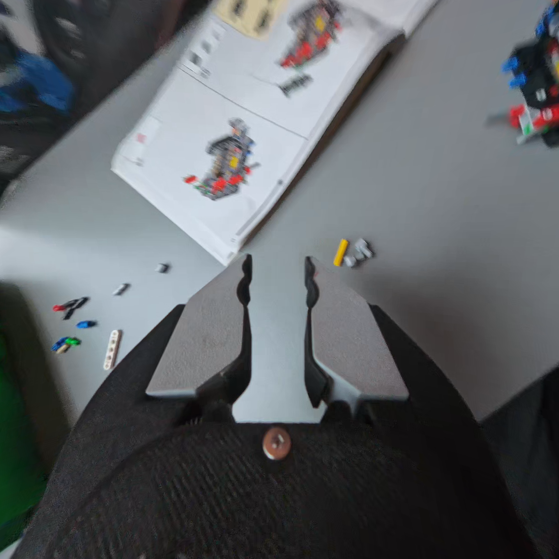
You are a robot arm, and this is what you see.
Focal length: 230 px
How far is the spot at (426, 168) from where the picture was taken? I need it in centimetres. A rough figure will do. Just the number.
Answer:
20
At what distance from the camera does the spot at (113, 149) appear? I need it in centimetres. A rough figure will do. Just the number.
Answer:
28
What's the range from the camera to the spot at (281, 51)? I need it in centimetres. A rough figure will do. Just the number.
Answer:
23
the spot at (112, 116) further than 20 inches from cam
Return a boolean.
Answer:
false
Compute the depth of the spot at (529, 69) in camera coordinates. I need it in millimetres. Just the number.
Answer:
183
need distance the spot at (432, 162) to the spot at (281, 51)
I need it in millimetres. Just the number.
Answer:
181
